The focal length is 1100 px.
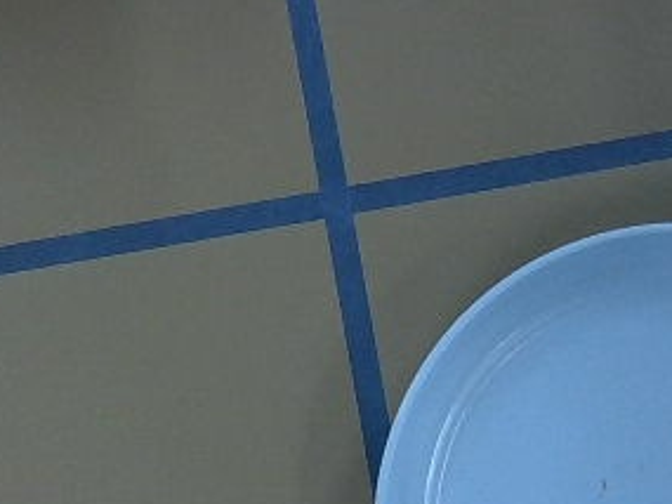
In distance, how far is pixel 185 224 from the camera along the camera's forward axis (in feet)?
1.274

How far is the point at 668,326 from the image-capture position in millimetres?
379

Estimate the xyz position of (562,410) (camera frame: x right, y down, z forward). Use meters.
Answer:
(0.078, 0.055, 0.378)

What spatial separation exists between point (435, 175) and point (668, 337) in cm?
9.9

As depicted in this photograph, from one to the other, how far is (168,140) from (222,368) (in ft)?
0.274

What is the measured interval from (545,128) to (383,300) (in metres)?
0.084

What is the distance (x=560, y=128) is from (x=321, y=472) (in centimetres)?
14.8

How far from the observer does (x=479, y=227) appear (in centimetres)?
39.0

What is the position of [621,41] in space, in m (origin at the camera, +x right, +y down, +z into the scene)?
(0.101, -0.075, 0.396)

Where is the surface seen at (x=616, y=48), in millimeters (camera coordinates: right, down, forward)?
(99, -72, 395)

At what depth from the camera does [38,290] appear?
386mm

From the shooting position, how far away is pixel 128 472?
14.92 inches

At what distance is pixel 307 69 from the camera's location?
394mm

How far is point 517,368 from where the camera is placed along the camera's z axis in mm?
377

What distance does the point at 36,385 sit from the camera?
38.2 cm

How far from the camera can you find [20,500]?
37.8 centimetres

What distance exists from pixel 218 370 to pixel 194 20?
125 millimetres

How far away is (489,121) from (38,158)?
0.526ft
